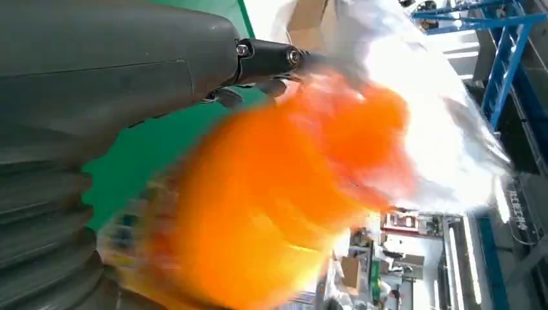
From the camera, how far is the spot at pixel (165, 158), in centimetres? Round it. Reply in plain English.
From the viewpoint of this photo, the spot at pixel (165, 158) is 45 centimetres away.
